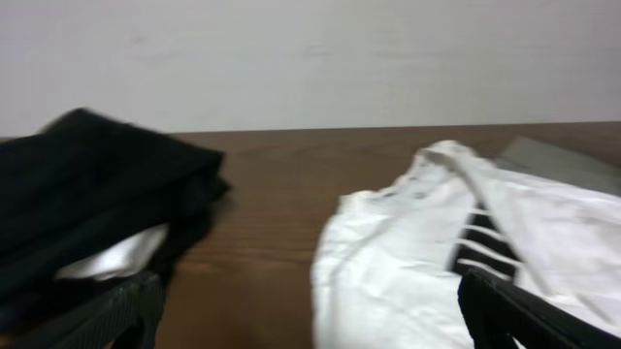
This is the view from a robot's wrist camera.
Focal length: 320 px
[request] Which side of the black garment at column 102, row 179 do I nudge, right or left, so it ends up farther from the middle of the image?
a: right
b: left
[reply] a
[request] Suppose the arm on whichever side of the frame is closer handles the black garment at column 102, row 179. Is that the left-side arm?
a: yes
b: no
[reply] a
